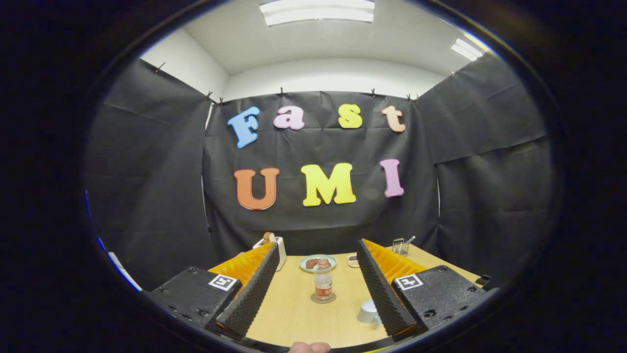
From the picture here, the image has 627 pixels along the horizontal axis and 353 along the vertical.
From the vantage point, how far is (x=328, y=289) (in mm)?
442

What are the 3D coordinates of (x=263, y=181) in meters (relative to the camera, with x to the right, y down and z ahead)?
(-0.358, -0.009, 1.020)

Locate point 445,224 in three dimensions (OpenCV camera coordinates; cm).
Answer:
(102.6, 38.9, 95.2)

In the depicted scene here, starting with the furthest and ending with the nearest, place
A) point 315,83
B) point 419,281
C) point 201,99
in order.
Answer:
point 315,83 > point 201,99 > point 419,281

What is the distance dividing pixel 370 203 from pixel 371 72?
1759mm

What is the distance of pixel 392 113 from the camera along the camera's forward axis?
119.5cm

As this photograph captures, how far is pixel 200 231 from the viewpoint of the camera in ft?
2.70

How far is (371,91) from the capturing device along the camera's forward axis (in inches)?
50.34

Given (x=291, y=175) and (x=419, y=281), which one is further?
(x=291, y=175)

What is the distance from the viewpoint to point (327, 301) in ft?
1.38

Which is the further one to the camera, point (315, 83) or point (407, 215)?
point (315, 83)

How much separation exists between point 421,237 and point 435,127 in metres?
1.07

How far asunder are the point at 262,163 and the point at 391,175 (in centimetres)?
92.1

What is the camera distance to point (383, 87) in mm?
1339

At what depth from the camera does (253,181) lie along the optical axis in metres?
1.01

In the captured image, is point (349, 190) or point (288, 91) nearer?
point (349, 190)

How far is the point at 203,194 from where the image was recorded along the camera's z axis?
94.9 centimetres

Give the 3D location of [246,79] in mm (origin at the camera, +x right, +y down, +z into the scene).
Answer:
(-930, -1548, 1510)

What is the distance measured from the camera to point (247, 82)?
1491 millimetres

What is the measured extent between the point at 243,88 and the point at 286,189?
61.85 inches

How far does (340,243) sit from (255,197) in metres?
0.65

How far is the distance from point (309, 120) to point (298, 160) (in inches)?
14.84

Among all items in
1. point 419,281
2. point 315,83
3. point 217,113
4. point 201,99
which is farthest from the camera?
point 315,83
